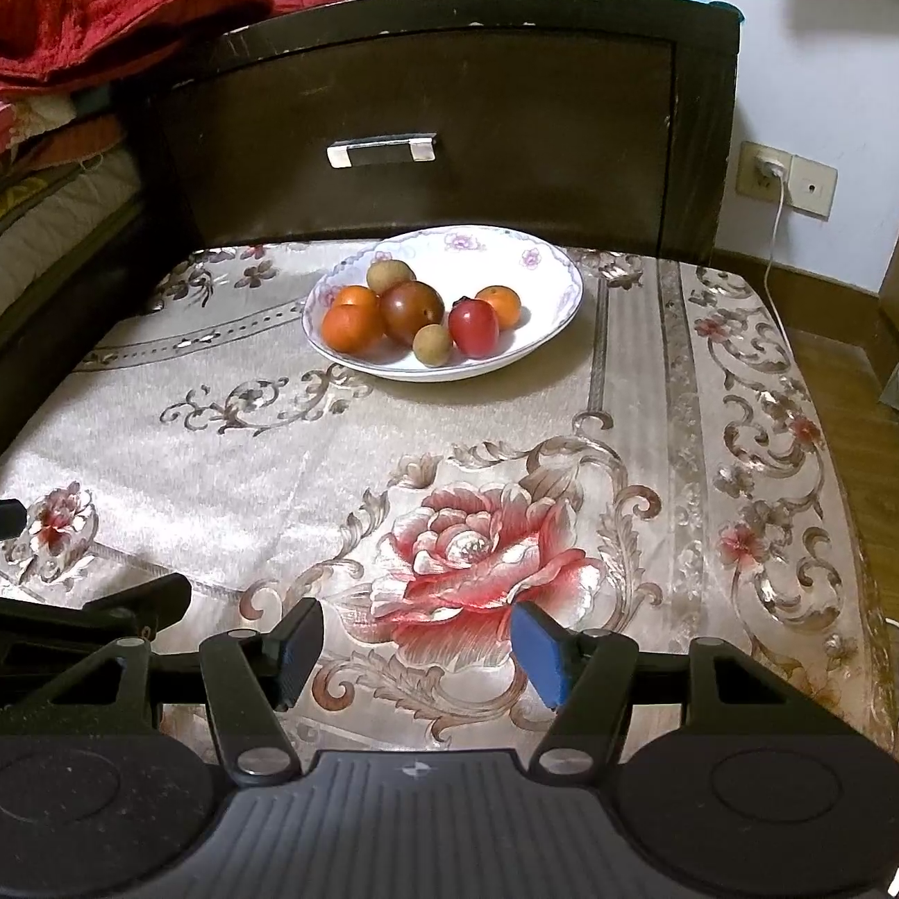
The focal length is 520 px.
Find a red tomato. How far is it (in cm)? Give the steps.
Position in the image: (471, 321)
Endpoints: (447, 322), (498, 334)
Size in the image = √((498 - 447)² + (334 - 322)²) = 52 px
Actual size ≈ 3.0 cm
Distance from the camera = focal length · actual size / size in the image = 520 · 3.0 / 52 = 30.0 cm
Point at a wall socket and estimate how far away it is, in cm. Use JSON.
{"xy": [811, 182], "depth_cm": 49.8}
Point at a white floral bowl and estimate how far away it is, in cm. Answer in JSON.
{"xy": [456, 261], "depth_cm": 35.8}
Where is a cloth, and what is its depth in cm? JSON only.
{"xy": [657, 439], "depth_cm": 24.7}
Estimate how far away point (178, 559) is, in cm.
24.5
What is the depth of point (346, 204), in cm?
40.1
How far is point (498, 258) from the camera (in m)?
0.35
